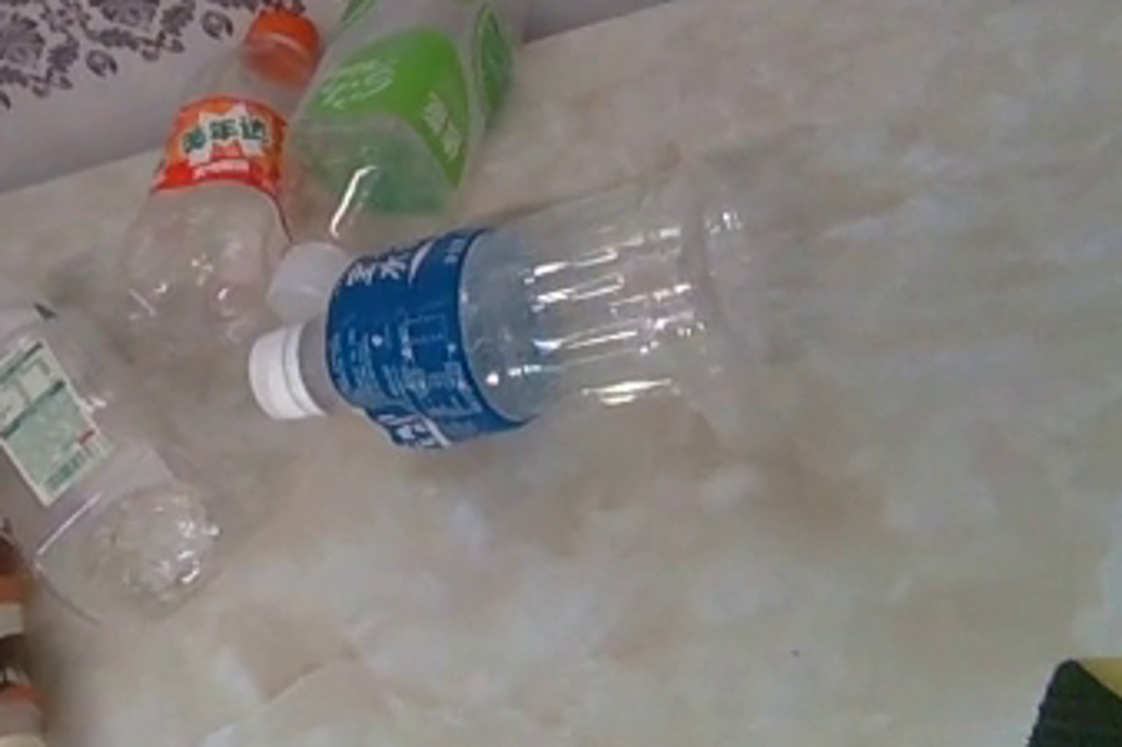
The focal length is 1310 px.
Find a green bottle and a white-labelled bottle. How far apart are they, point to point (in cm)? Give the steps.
Green bottle: at (406, 87), depth ~ 45.3 cm
White-labelled bottle: at (78, 473), depth ~ 39.3 cm
Gap across the image ~ 15.8 cm
Depth gap = 45.3 - 39.3 = 6.0 cm
Total distance = sqrt(gap across the image**2 + depth gap**2) = sqrt(15.8**2 + 6.0**2) = 16.9 cm
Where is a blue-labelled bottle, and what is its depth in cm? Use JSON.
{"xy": [492, 327], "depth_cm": 36.9}
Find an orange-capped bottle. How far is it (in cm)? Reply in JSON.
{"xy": [220, 204], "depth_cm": 46.2}
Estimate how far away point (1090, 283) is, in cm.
35.8
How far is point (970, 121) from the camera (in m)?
0.41
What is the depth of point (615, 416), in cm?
39.8
